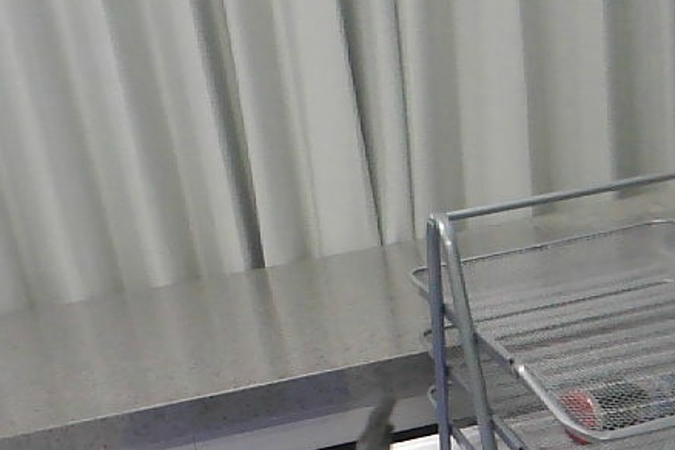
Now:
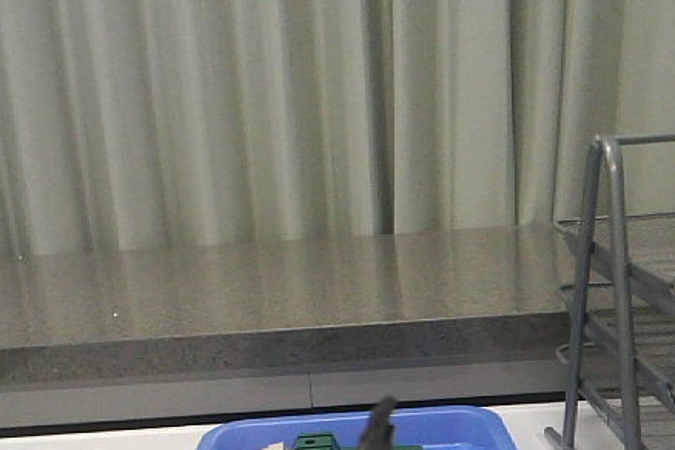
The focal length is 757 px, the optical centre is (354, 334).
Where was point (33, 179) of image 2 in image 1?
out of view
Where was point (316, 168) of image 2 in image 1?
[178, 212]
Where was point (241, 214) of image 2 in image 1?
[106, 267]
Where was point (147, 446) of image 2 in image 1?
out of view
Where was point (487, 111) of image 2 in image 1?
[340, 141]
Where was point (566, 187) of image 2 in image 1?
[424, 205]
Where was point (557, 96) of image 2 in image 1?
[404, 120]
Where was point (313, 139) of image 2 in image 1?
[171, 184]
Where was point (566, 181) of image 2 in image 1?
[423, 199]
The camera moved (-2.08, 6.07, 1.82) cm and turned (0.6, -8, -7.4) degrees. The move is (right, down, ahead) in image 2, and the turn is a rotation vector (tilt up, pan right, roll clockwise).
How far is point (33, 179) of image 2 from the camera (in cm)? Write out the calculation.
Same point in image 1: out of view, so can't triangulate
Estimated depth ≈ 118.0 cm
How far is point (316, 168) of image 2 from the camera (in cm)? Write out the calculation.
Same point in image 1: (178, 212)
Lens distortion: small
With the camera's turn undone = (178, 212) rotated by (-0.6, 8, 7.4) degrees = (303, 208)
Parallax in y = 208 - 168 = 40 px
Pixels from centre = 208 - 334 = -126 px
Depth = (focal length · move down - pixels from centre · move ahead) / parallax = (757 · 6.07 - (-126) · 1.82) / 40 = (4594.99 - (-229.32)) / 40 = 4824.31 / 40 = 120.6 cm
